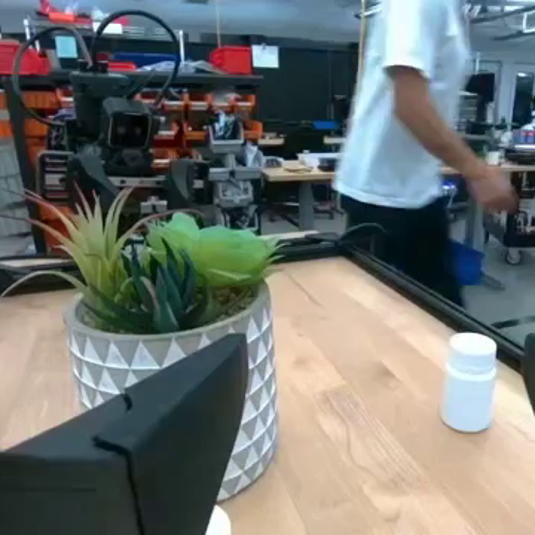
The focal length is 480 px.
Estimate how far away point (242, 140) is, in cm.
225.4
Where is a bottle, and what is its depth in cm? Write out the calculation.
Location: (471, 358)
Edges: (465, 432), (472, 334)
Apparent span = sqrt((472 - 465)**2 + (432 - 334)**2) = 98 px
True span ~ 7.7 cm
Depth = focal length * true span / apparent span = 480 * 7.7 / 98 = 37.7 cm
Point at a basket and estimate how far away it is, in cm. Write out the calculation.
Location: (231, 58)
Edges: (210, 60), (251, 60)
Apparent span = 251 - 210 = 41 px
True span ~ 19.3 cm
Depth = focal length * true span / apparent span = 480 * 19.3 / 41 = 226.0 cm
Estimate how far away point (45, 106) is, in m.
2.242
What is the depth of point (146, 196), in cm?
54.4
